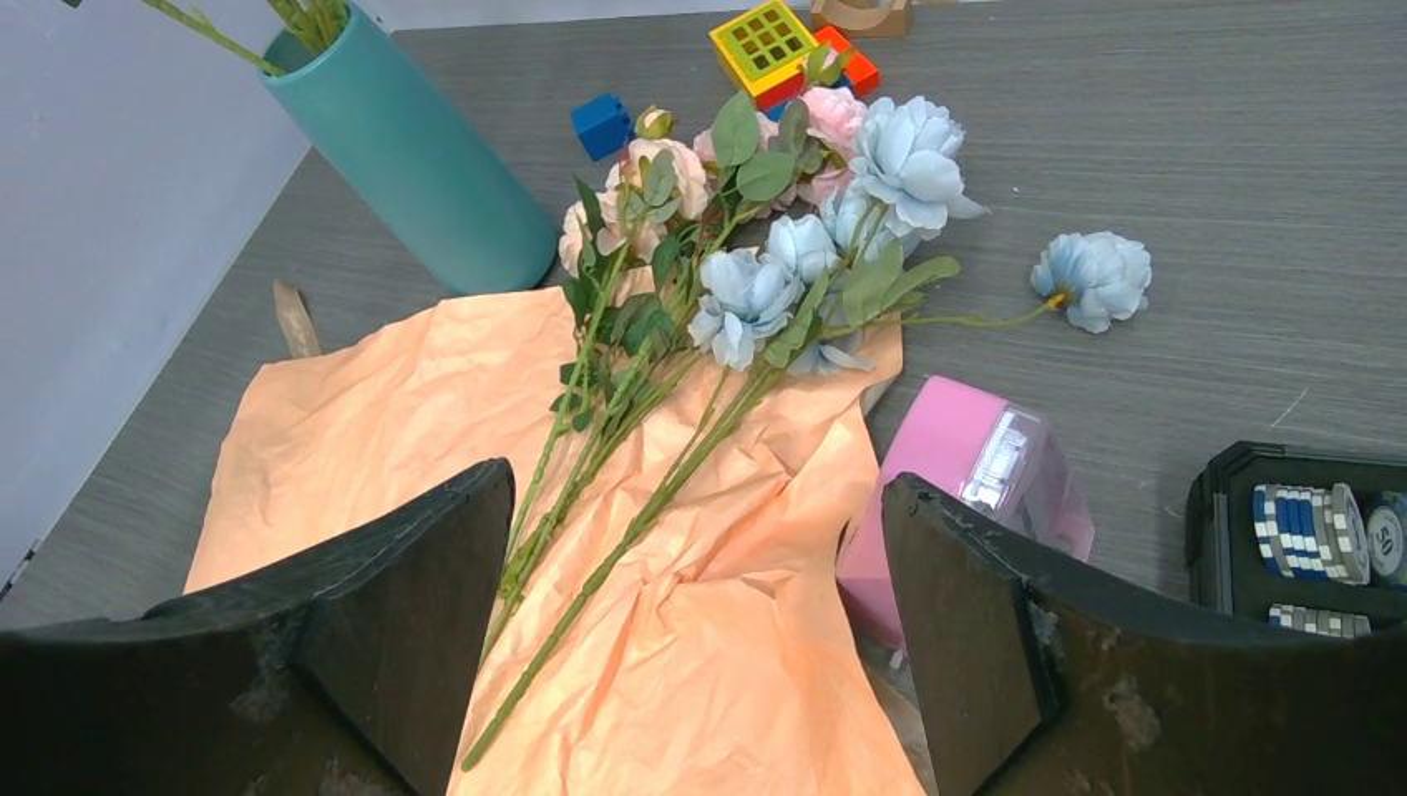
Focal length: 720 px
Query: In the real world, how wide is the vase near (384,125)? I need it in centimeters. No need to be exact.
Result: 9 cm.
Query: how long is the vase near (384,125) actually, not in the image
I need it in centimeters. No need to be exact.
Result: 20 cm.
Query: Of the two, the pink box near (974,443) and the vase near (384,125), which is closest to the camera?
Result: The pink box.
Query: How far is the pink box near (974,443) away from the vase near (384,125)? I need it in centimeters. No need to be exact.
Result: 39 cm.
